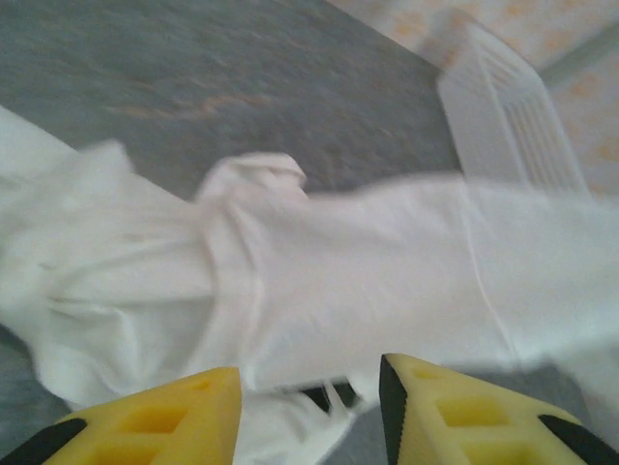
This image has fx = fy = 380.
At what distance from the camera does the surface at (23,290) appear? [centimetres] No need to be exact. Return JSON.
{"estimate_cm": 19}
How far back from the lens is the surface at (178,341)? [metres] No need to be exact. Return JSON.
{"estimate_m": 0.22}
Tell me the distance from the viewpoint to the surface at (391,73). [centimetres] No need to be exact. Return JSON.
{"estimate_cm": 62}
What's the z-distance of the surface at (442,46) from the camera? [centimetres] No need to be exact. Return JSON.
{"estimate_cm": 71}
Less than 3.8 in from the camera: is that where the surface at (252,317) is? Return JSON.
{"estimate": false}
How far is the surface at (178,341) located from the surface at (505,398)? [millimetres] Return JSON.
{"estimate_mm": 191}
